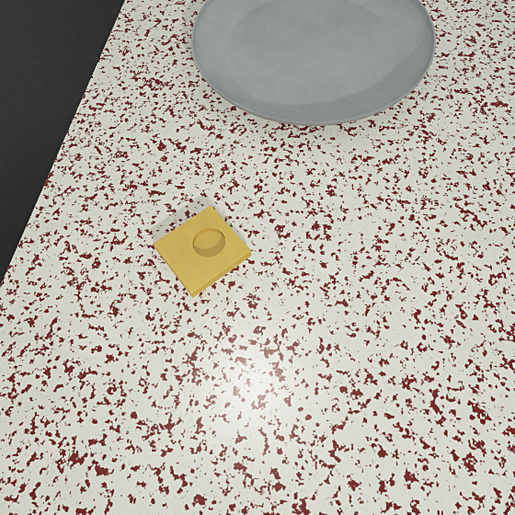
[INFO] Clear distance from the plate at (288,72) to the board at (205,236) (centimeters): 11.0
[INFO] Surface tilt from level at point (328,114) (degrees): 18
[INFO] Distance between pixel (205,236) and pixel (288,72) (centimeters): 23.2
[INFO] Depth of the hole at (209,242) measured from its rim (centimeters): 0.6
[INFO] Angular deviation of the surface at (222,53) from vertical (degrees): 74
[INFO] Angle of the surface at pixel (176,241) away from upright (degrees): 90
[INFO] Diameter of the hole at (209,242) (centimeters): 3.0
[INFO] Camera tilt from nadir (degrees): 25
